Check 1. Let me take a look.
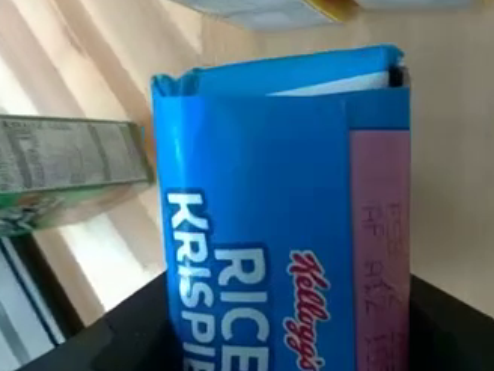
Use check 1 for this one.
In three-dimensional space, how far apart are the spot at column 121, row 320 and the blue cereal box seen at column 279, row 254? 2.6 centimeters
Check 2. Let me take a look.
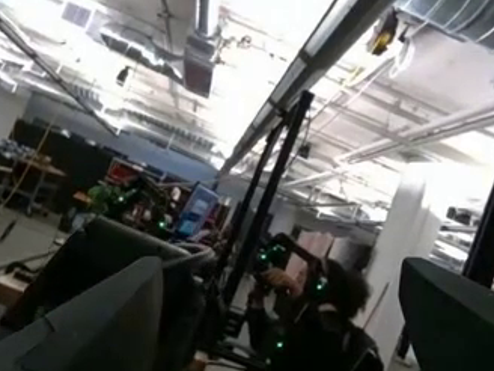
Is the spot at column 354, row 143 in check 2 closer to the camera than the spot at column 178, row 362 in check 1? No
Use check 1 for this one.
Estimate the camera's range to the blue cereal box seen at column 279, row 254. 6.9 centimeters
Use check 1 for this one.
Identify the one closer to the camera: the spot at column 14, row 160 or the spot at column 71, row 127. The spot at column 14, row 160
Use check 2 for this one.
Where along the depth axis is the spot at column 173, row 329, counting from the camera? 25.0 centimeters
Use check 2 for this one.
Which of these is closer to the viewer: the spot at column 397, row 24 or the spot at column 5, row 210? The spot at column 397, row 24
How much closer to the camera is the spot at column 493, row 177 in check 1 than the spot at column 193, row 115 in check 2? 562.3 centimeters
